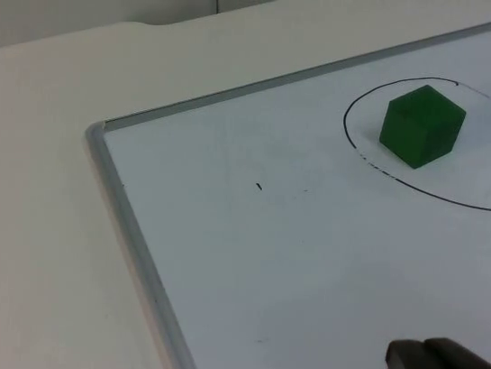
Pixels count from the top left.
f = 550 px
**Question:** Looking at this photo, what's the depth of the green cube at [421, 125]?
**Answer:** 0.502 meters.

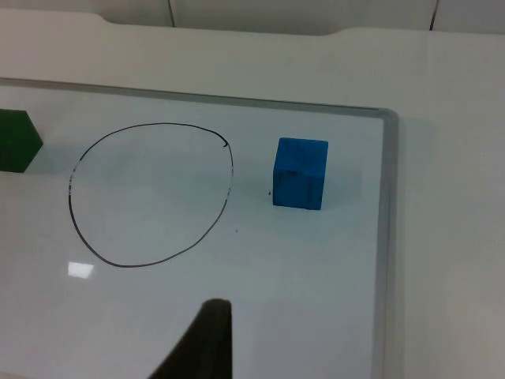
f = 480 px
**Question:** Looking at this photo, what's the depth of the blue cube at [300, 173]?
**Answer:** 0.440 meters.

